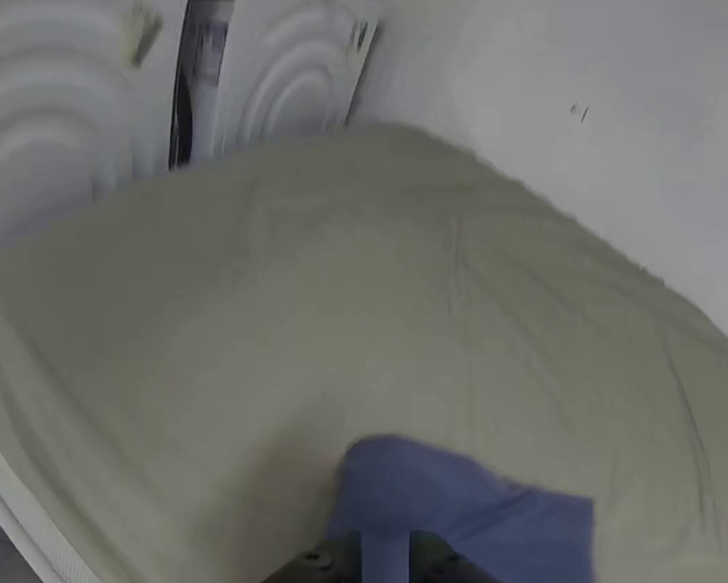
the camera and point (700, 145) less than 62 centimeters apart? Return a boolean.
False
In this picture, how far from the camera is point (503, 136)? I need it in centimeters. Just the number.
109.1
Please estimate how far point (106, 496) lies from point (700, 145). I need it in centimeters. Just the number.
135.8
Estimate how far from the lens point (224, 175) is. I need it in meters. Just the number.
0.557
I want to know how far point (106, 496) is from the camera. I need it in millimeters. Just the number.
212
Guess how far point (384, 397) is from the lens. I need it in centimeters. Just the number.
35.5
